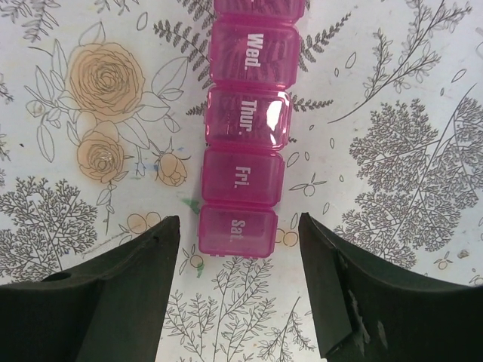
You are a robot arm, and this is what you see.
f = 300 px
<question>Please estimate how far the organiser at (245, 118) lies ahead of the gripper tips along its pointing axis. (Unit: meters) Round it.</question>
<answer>About 0.03 meters.</answer>
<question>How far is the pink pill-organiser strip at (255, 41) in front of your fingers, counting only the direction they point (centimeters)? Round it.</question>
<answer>About 5 centimeters.</answer>
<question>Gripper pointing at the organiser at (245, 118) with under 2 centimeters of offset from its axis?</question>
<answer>No.</answer>
